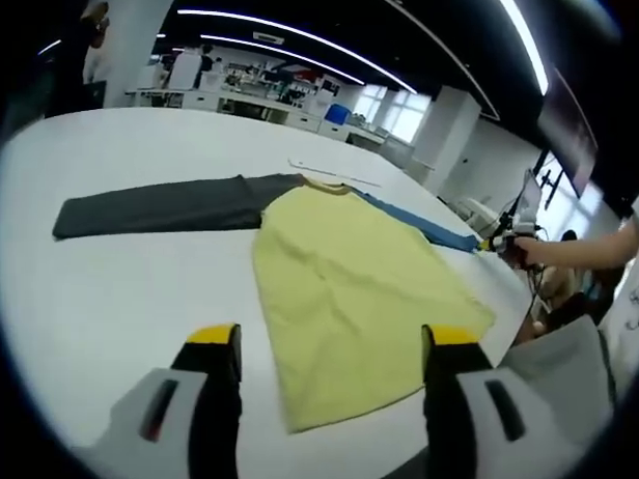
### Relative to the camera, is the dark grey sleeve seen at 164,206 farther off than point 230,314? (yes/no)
Yes.

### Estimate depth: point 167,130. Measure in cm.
~47.7cm.

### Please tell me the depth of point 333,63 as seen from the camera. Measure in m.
~4.783m.

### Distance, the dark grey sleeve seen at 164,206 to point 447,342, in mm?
~324mm.

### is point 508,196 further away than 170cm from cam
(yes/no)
Yes.

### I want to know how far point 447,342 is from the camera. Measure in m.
~0.083m.

